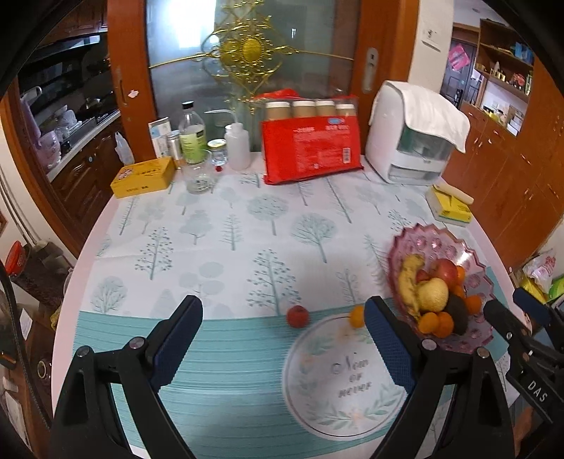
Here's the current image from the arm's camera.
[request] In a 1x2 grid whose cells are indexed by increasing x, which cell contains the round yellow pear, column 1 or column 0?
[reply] column 1
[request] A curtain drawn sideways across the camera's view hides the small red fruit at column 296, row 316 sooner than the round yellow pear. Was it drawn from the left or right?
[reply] left
